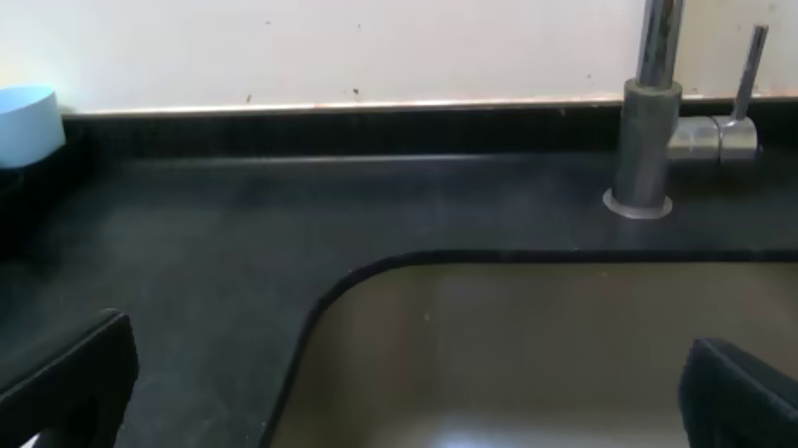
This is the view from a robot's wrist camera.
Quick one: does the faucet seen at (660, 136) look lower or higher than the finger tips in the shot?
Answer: Higher
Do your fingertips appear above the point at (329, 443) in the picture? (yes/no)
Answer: Yes
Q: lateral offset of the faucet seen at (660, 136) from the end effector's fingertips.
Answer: 17.0 cm to the right
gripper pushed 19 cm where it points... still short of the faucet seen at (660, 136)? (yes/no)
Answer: Yes
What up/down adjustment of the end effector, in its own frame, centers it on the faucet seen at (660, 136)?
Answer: 9.7 cm down
